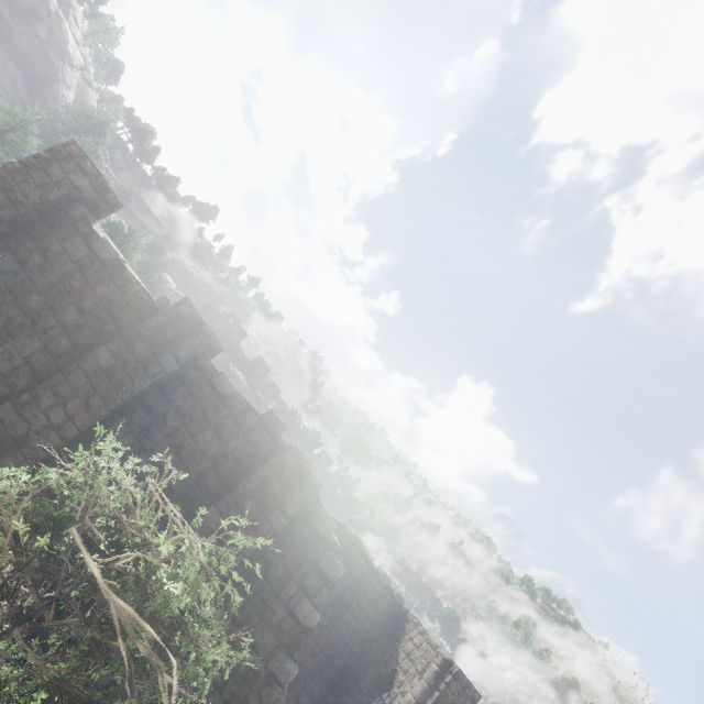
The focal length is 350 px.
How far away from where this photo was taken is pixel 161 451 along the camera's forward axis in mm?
7918

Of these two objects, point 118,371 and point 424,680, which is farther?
point 424,680

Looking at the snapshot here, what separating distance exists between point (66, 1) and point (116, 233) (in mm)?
53467

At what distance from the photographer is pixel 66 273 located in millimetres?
8352

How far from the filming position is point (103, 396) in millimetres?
7562

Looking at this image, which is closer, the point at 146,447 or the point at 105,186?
the point at 146,447

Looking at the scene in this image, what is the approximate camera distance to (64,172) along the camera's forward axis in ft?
27.9

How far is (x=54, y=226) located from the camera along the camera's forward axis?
8.55 m

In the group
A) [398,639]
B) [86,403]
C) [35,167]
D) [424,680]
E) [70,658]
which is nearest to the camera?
[70,658]

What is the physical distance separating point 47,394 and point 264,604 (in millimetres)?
6437

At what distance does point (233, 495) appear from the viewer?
7680 mm

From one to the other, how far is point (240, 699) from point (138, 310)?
343 inches

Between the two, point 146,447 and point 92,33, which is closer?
point 146,447

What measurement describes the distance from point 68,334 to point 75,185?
364 cm

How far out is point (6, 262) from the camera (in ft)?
26.7

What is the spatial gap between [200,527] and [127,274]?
618 cm

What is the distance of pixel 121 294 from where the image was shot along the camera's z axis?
27.9 feet

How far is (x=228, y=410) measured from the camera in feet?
27.6

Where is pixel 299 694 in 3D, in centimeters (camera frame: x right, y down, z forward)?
(-227, 1488, 1528)

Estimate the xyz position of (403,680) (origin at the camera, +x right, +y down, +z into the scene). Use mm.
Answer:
(2000, 12841, 13766)

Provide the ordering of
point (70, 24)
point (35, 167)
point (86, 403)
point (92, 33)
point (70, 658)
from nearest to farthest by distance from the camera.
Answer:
point (70, 658) < point (86, 403) < point (35, 167) < point (70, 24) < point (92, 33)

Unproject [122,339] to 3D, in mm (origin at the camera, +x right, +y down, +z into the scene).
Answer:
(-5144, -284, 7895)

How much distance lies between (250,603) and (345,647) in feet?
38.7
